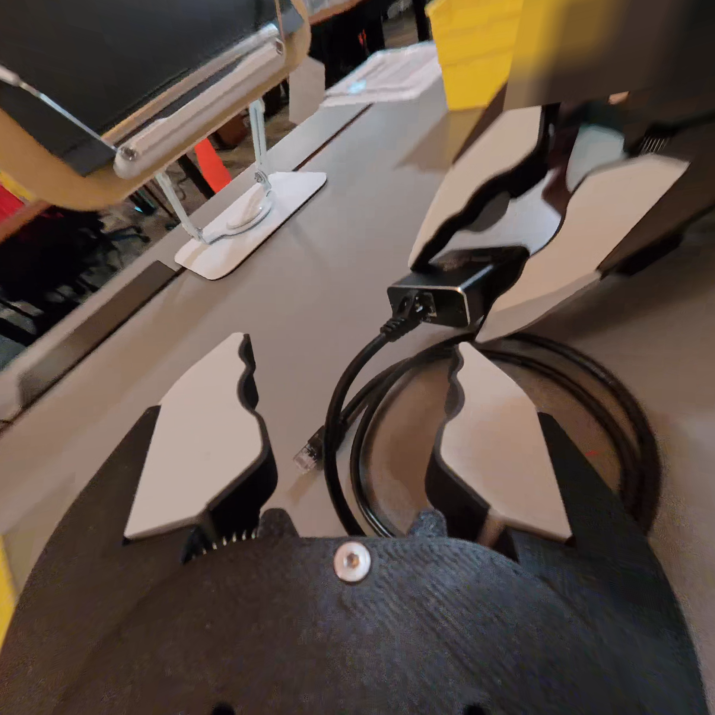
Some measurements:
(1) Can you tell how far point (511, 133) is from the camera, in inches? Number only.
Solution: 5.6
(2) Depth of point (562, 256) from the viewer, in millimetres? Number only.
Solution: 128
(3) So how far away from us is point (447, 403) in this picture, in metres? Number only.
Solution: 0.104
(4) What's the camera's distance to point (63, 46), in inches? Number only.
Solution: 9.3
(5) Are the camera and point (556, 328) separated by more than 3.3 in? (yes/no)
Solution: Yes.
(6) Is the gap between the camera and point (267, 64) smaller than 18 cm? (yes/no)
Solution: No.
